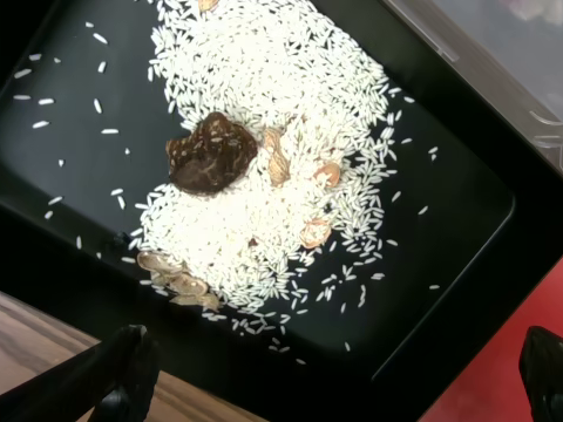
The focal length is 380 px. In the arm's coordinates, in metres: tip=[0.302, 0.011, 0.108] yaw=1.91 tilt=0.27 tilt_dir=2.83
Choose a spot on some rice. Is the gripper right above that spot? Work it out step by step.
Rice: at (265, 96)
Where the gripper would land: (303, 224)
Error right in the image ≈ -0.017 m
Error up in the image ≈ 0.065 m
Image right, in the arm's axes = (cos(yaw), sin(yaw)) = (cos(1.91), sin(1.91)) = (-0.333, 0.943)
Image up, in the arm's axes = (-sin(yaw), cos(yaw)) = (-0.943, -0.333)
Move = error right × image right + error up × image up = -0.017 × (-0.333, 0.943) + 0.065 × (-0.943, -0.333) = (-0.056, -0.038) m
Target = tip + move = (0.302, 0.011) + (-0.056, -0.038) = (0.246, -0.027) m
Length of the move = √((-0.056)² + (-0.038)²) = 0.068 m
Lined up (within 0.02 m)? 0.068 ≥ 0.02, so no
